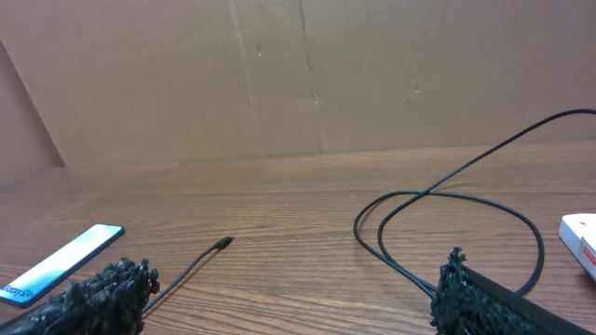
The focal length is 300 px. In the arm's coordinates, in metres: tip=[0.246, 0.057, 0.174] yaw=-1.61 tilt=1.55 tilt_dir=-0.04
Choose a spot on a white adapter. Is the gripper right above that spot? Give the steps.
White adapter: pixel (578, 223)
Where the gripper would land: below the image
Error right in the image: about 0.266 m
Error up in the image: about 0.184 m
Image right, in the arm's axes = (cos(yaw), sin(yaw)) = (cos(-1.61), sin(-1.61)) = (-0.039, -0.999)
Image up, in the arm's axes = (-sin(yaw), cos(yaw)) = (0.999, -0.039)
Move = error right * image right + error up * image up = 0.266 * (-0.039, -0.999) + 0.184 * (0.999, -0.039) = (0.173, -0.273) m
Goal = tip + move = (0.246, 0.057) + (0.173, -0.273) = (0.419, -0.216) m
Distance to move = sqrt(0.173^2 + (-0.273)^2) = 0.323 m
Lined up (within 0.02 m)? 0.323 >= 0.02, so no
